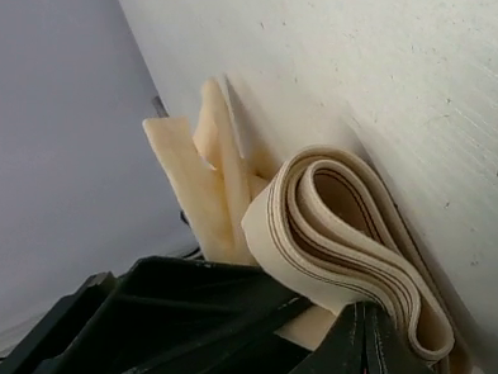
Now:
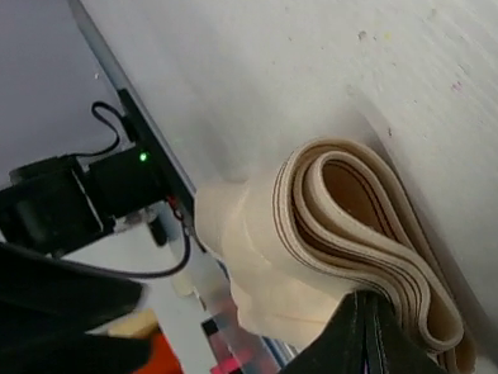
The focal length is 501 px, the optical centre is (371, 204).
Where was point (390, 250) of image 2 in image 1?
moved
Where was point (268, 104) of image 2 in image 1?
hidden
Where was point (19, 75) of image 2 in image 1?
[122, 184]
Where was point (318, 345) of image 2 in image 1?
on the gripper
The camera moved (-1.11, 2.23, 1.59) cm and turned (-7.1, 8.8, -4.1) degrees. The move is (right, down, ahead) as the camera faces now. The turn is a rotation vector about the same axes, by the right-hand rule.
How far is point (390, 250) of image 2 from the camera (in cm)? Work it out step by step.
Same point in image 1: it moved, so can't triangulate
Depth by eye ≈ 12.4 cm
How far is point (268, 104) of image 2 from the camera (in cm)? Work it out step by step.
Same point in image 1: hidden, so can't triangulate
Depth by eye ≈ 18.9 cm
